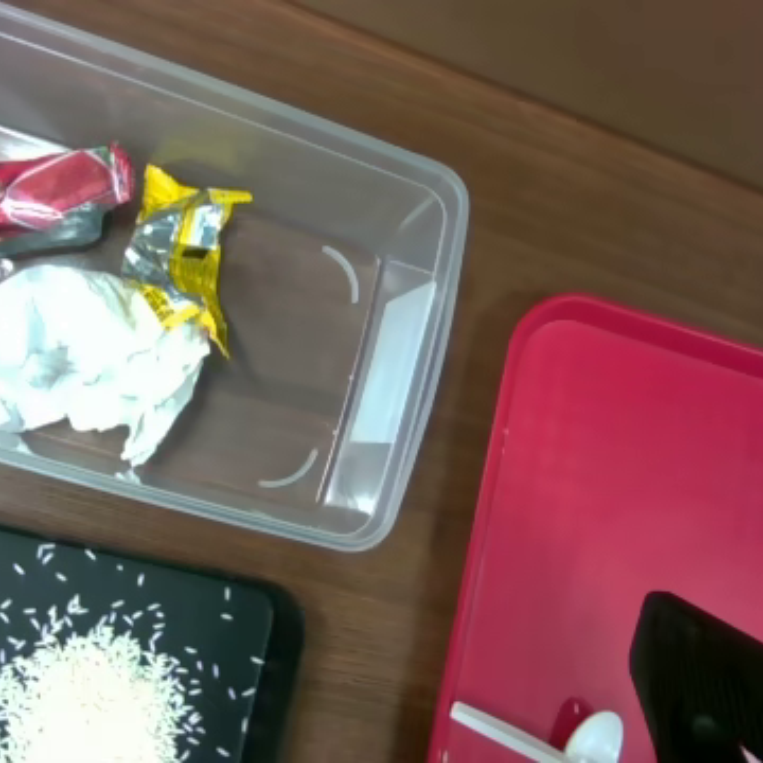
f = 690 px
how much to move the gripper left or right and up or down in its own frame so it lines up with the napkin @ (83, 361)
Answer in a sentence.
Move the gripper 114 mm to the left and 73 mm down.

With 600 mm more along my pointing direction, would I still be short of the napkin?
nope

